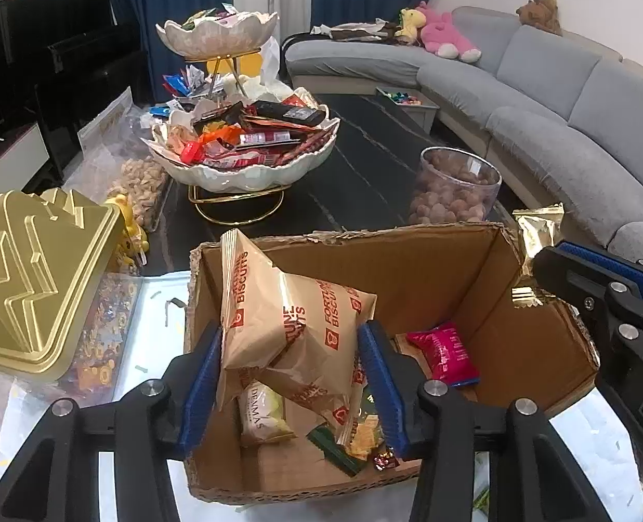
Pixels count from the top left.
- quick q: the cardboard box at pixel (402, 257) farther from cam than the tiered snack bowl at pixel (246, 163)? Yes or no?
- No.
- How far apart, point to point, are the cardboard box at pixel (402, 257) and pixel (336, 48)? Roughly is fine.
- Roughly 70 inches.
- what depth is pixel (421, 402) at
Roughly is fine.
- The depth is 3 inches.
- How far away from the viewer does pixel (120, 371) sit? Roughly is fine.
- The depth is 11 inches.
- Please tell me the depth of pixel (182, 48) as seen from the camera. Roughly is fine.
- Roughly 14 inches.
